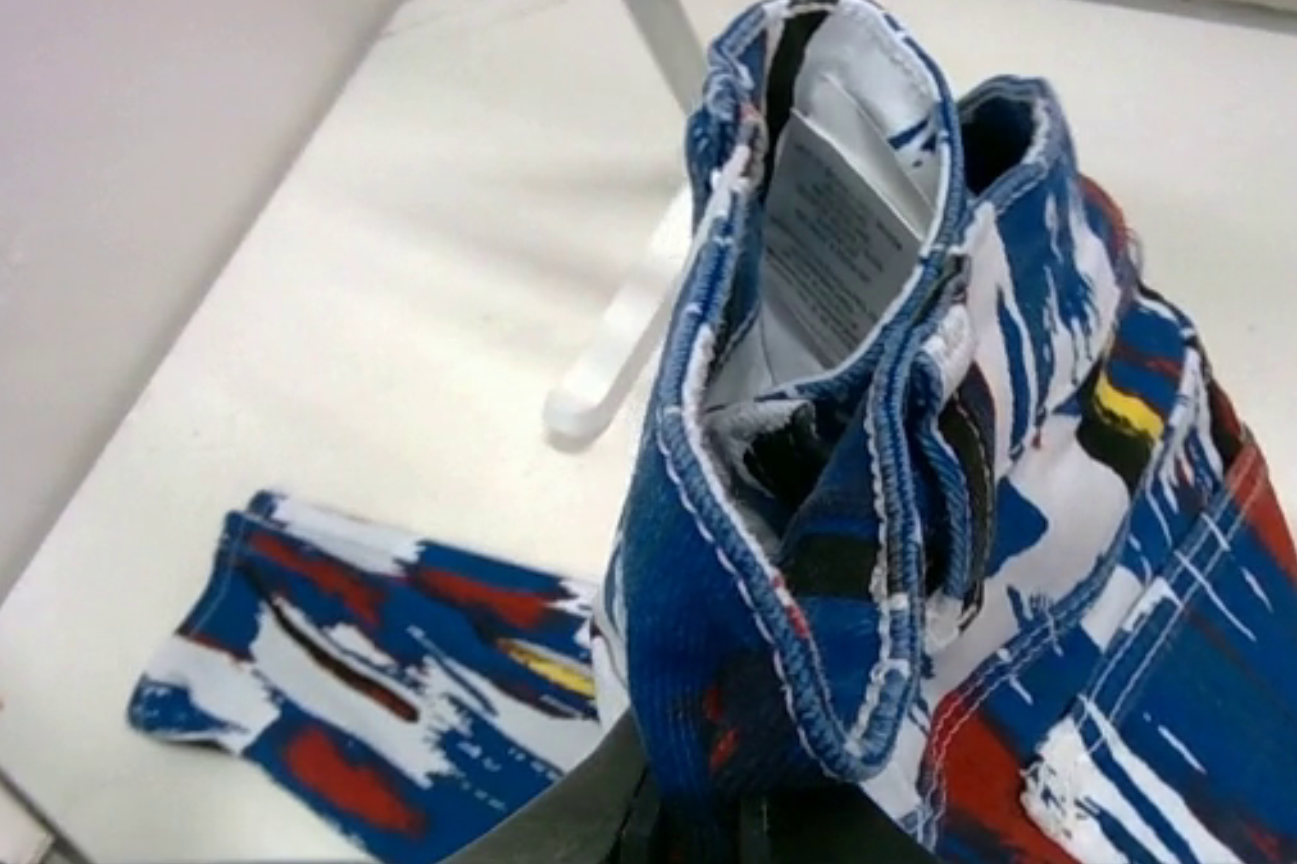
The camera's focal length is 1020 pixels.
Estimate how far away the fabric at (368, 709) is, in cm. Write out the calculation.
True span ≈ 15.9 cm
Edges: (315, 808), (455, 549)
Span in pixels = sqrt((455 - 315)^2 + (808 - 549)^2) = 294 px
Depth = focal length * true span / span in pixels = 1020 * 15.9 / 294 = 55.2 cm
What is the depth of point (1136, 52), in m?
0.528
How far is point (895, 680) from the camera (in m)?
0.103
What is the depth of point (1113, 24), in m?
0.540
